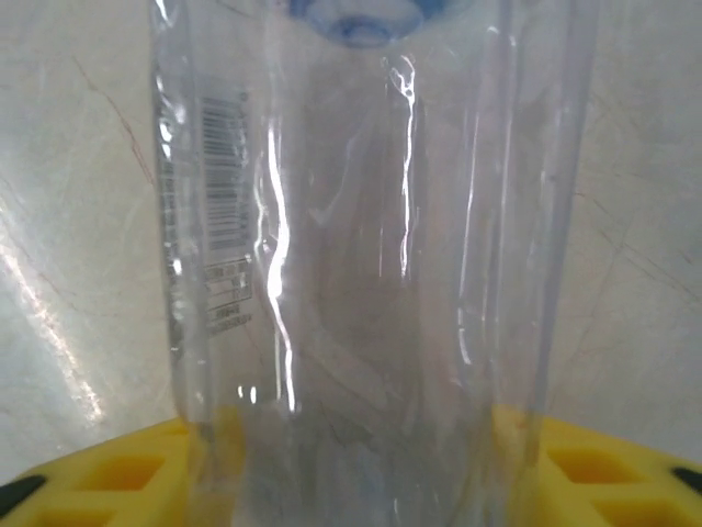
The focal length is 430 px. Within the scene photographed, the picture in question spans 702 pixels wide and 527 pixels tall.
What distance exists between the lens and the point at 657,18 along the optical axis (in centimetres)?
8.7

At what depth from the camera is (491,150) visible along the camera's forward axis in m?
0.090

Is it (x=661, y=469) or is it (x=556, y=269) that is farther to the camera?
(x=556, y=269)

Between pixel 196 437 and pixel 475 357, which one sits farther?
pixel 475 357

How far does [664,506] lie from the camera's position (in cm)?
5.6

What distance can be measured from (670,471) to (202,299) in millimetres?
86

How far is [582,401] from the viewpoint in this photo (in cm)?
10.1

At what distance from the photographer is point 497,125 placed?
0.089 metres

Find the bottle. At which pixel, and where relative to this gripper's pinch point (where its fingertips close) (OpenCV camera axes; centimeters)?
(373, 242), offset (0.4, -4.0, -0.2)

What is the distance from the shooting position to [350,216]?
90 millimetres

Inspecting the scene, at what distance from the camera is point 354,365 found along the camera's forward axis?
9.6 cm

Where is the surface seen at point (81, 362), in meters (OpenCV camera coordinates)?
(-0.058, 0.021, 0.094)

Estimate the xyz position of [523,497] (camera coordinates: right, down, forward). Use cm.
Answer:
(2.8, 3.6, 6.6)

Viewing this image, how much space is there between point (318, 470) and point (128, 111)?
0.088 meters

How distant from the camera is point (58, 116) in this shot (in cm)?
8.5

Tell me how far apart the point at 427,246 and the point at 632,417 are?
6.6 centimetres

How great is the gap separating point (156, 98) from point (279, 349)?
0.188ft
